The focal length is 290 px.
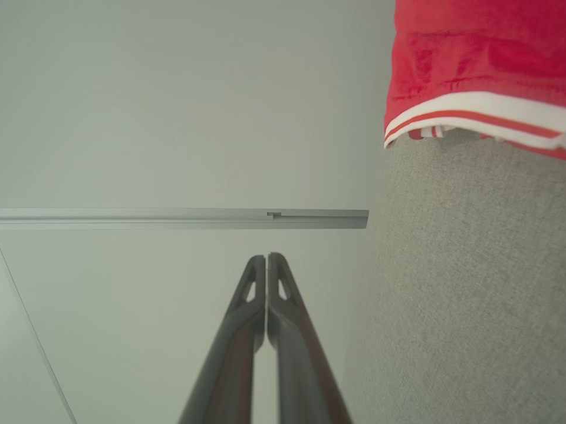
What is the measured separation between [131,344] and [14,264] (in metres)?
0.398

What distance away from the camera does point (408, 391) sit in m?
0.252

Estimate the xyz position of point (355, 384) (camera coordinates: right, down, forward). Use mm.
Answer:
(104, 250, 408)

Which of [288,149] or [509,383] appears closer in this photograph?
[509,383]

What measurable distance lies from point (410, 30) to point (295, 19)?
0.504m

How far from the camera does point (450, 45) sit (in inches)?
6.15

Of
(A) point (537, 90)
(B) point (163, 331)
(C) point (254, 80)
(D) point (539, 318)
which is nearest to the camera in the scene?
(A) point (537, 90)

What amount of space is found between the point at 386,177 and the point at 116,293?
2.572ft

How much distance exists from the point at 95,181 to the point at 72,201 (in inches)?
3.37

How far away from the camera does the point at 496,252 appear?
0.173 m

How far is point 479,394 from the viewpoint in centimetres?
17.4

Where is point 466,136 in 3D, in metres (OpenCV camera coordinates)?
(0.123, -0.051, 0.209)

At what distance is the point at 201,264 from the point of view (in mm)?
772

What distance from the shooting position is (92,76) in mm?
606

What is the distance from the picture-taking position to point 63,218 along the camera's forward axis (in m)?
0.698

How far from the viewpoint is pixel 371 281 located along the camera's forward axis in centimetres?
36.9

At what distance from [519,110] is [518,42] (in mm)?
28

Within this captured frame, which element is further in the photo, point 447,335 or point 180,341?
point 180,341

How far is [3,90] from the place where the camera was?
1.963 ft

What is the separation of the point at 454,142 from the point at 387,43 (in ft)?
1.622

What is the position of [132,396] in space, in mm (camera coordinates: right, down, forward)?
(-523, 638, 912)

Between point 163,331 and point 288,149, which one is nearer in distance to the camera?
point 288,149

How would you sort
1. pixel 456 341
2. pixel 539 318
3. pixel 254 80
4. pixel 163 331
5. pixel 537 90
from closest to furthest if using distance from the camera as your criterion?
pixel 537 90 < pixel 539 318 < pixel 456 341 < pixel 254 80 < pixel 163 331
